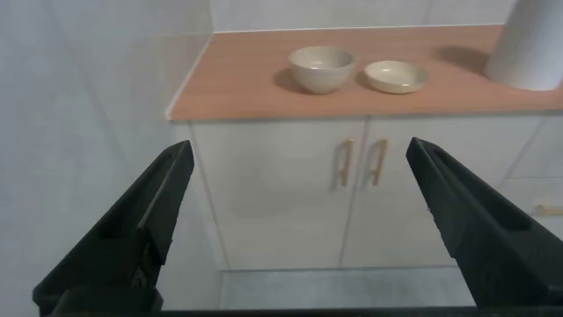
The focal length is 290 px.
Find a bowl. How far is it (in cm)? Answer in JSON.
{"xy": [321, 75], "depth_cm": 56.8}
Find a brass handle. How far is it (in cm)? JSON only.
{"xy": [383, 142], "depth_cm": 64.5}
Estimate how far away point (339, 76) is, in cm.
57.1
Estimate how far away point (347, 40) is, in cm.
91.1
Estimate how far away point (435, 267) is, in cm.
108.6
